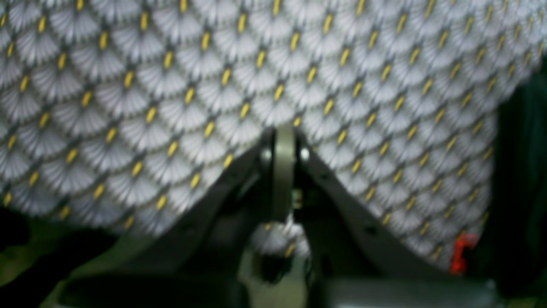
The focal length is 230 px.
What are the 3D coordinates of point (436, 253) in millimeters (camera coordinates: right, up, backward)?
(139, -84, -201)

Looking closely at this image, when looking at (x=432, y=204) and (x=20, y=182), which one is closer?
(x=20, y=182)

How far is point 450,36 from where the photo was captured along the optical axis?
0.183m

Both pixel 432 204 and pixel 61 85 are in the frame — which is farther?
pixel 432 204

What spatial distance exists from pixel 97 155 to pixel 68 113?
1.22 inches

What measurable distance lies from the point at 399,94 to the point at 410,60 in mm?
27

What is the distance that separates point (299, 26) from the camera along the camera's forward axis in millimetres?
165

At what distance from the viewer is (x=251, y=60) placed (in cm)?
16.1

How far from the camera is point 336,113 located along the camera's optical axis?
174mm

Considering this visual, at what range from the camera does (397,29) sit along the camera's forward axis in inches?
6.92

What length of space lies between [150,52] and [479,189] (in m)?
0.283

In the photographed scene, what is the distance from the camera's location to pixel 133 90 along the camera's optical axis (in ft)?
0.493

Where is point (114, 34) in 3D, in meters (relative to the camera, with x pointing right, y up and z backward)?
(-0.104, 0.077, -0.146)

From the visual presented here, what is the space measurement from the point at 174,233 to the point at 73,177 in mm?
138

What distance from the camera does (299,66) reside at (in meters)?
0.167

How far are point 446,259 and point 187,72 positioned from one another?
0.857 ft

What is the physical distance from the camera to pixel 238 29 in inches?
6.23

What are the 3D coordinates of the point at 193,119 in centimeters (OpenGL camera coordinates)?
(-5.7, 2.6, -15.8)

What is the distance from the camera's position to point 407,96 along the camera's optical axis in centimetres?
18.2

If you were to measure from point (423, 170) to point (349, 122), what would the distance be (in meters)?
0.077
